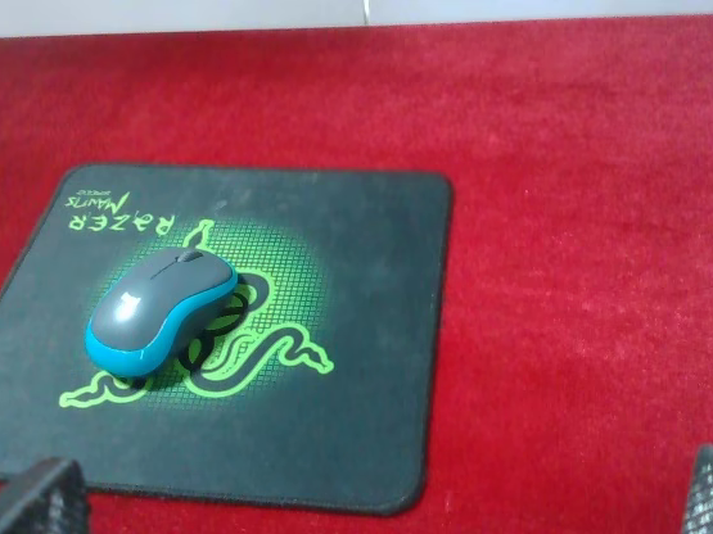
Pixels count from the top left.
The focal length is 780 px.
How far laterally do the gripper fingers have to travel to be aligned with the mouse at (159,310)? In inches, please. Left: 4 in
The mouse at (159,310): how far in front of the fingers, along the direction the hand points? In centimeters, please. About 28 cm
